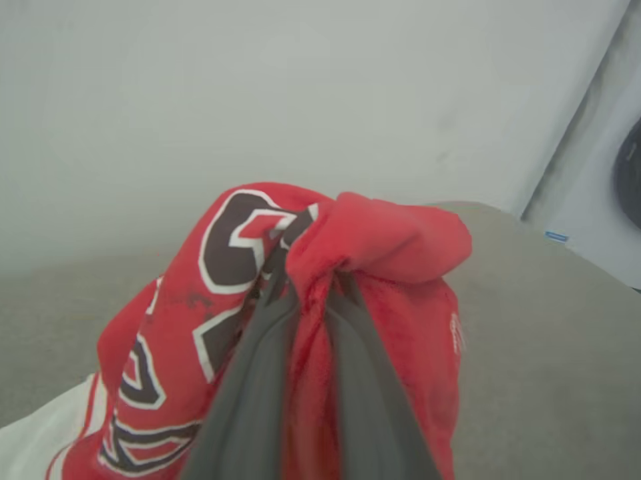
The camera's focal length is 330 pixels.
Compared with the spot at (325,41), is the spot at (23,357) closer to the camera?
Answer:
Yes
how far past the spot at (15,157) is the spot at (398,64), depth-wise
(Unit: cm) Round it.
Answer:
18
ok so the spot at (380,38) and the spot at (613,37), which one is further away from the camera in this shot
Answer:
spot at (613,37)
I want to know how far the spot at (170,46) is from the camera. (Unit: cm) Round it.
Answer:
43
